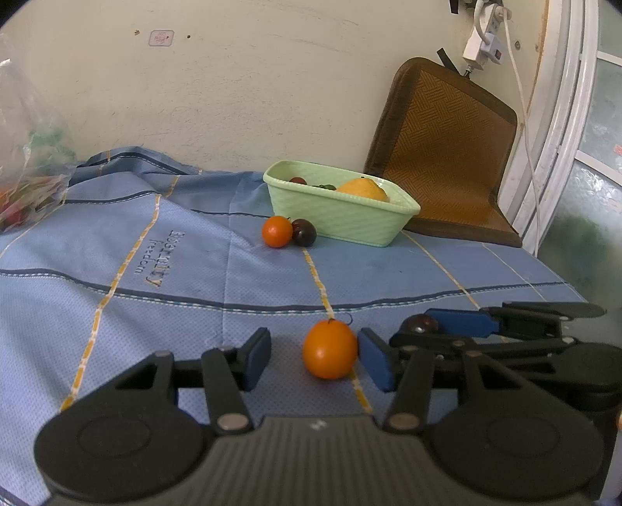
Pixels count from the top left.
pixel (187,85)-to-pixel (361,98) depth gap = 0.085 metres.
pixel (191,329)-to-pixel (158,267) depth gap = 0.041 metres.
pixel (419,327)-to-pixel (342,281) depth gap = 0.066 metres.
pixel (88,272) depth (from camera) = 0.173 metres.
